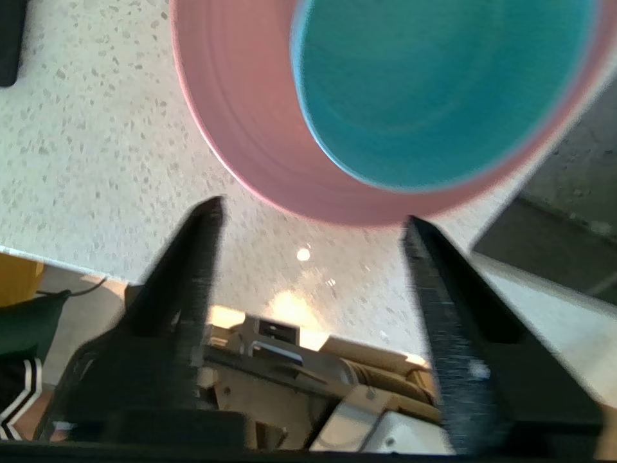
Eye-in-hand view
Input: Determine whether the surface at <96, 230> is positioned farther from the camera than the surface at <608, 125>. Write 1 for yes and 0 for no.
Output: 0
Input: Depth estimate for the surface at <145, 104>, please. [centimeters] No need to be exact.
Output: Approx. 22 cm
Input: Work out how far the surface at <548, 305> is from the camera's viewpoint. [centimeters] No need to be exact.
Output: Approx. 38 cm
Input: What depth does the camera see the surface at <557, 310> at in centimeters? No need to be exact.
Output: Approx. 38 cm
Input: From the camera, how far is the surface at <329, 58> in centimeters? No need to be exact.
Output: Approx. 20 cm
